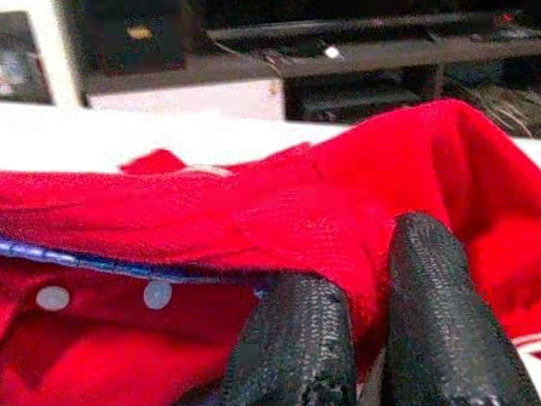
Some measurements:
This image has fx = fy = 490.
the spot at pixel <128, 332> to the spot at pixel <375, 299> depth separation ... 3.3 cm
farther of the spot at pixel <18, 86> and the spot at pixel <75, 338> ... The spot at pixel <18, 86>
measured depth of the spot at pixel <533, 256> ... 10.9 cm
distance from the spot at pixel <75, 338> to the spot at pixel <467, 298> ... 9.0 cm
